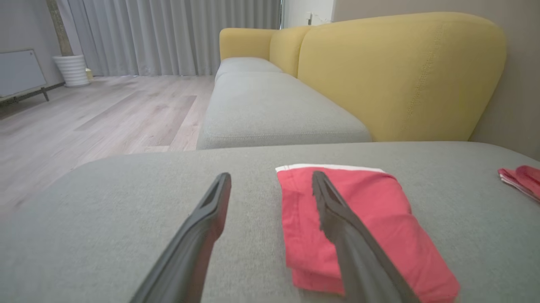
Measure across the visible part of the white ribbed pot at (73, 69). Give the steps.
Actual size ~ 27.9 cm
Edges: (61, 72), (85, 67)
Size in the image = sqrt((85 - 61)**2 + (72 - 67)**2) = 25 px
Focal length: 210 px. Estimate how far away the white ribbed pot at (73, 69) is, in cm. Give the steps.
Depth = focal length * actual size / size in the image = 210 * 27.9 / 25 = 234.4 cm
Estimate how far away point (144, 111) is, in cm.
178.3
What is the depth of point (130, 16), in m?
2.887
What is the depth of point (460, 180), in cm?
34.2
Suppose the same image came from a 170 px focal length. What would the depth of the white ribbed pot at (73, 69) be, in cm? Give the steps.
Depth = focal length * actual size / size in the image = 170 * 27.9 / 25 = 189.7 cm
